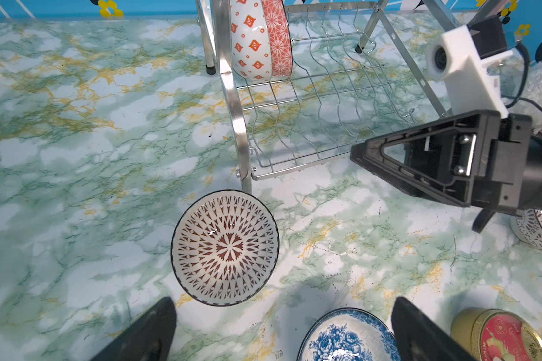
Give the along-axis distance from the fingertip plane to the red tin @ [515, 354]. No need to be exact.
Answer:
Moving straight along its axis, the tool tip reaches the level of the red tin @ [515, 354] after 9 cm.
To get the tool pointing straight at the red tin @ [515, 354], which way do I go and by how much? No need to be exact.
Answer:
Aligning the claw with the red tin @ [515, 354] in the gripper's own frame takes 28 cm to the right and 20 cm down.
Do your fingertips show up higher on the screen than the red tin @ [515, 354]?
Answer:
Yes.
